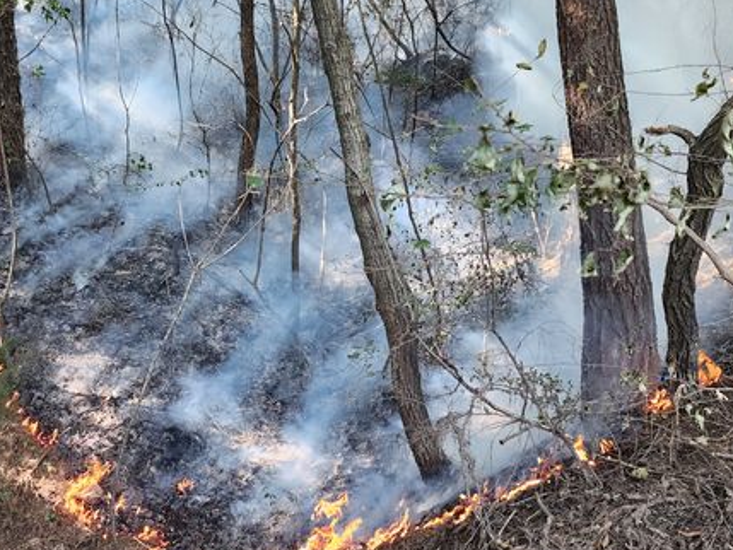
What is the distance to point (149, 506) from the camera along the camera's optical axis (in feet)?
25.4

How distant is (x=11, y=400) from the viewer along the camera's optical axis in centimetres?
864

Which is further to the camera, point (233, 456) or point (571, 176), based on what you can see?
point (233, 456)

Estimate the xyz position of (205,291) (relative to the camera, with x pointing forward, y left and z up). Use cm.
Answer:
(1009, 214, -22)

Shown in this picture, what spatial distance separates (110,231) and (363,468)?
535 centimetres

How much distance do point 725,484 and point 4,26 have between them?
31.3 feet

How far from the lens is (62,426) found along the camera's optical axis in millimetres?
8411

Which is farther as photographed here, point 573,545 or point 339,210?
point 339,210

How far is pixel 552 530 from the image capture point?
4.91m

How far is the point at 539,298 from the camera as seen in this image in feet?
29.9

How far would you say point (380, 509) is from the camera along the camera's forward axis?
7322 mm

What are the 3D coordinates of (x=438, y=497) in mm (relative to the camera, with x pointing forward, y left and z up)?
(6812, -601, -1924)

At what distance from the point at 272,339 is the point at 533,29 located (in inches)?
309

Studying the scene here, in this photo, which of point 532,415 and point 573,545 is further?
point 532,415

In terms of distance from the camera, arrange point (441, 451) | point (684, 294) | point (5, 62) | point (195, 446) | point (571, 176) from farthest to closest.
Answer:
1. point (5, 62)
2. point (195, 446)
3. point (441, 451)
4. point (684, 294)
5. point (571, 176)

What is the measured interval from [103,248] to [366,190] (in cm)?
606

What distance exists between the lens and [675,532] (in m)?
4.66

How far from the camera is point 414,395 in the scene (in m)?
6.57

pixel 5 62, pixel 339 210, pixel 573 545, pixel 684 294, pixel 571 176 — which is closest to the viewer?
pixel 571 176

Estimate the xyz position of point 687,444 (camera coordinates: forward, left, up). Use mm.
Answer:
(5303, -2061, -1102)

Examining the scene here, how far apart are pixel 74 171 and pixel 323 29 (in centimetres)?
740

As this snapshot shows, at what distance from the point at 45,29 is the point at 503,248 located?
9454 millimetres

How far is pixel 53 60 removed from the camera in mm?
12941
